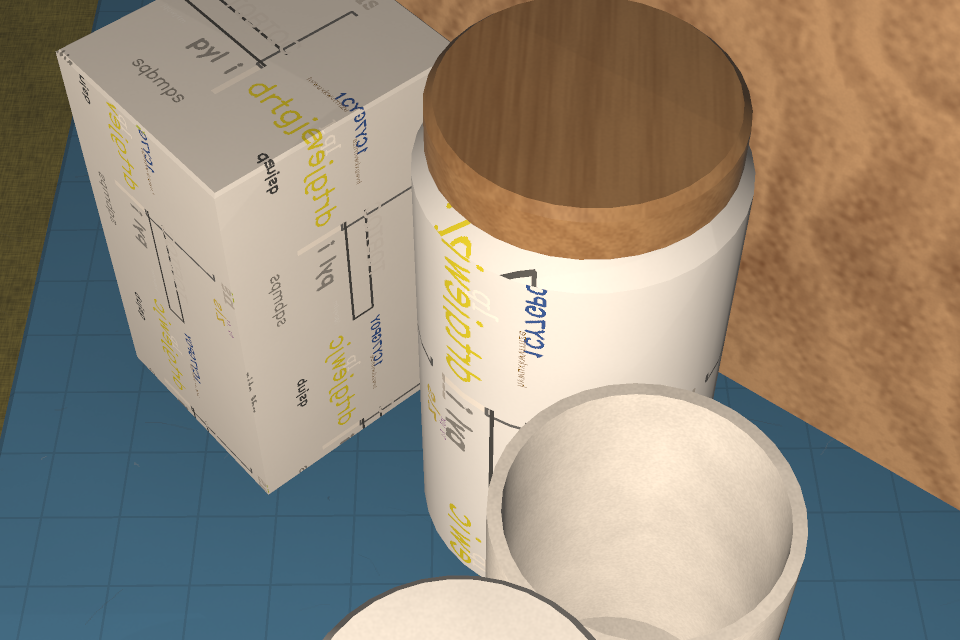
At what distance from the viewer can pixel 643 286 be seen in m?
0.321

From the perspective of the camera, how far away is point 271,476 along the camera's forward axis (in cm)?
43.9

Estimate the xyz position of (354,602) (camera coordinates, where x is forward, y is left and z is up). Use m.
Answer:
(0.423, 0.034, -0.076)

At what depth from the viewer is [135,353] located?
47.7 cm

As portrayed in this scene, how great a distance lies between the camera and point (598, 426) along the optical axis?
34.7 centimetres

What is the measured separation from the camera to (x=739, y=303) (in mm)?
447

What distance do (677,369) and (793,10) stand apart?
89 mm

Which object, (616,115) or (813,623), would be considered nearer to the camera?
(616,115)

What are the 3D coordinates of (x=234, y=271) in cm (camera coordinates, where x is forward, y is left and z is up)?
(37.2, 5.8, 1.1)

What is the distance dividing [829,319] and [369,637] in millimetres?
191

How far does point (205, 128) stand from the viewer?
0.364 meters

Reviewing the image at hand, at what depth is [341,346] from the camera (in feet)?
1.390

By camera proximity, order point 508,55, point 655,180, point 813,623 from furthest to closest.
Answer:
1. point 813,623
2. point 508,55
3. point 655,180

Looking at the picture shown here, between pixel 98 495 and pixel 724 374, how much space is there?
18.7 cm

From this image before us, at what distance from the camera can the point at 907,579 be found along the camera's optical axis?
0.428 metres

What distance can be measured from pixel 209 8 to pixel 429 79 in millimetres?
85

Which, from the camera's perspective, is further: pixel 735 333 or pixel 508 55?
pixel 735 333

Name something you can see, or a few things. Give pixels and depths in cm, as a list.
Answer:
- jar (568, 226): 31.0 cm
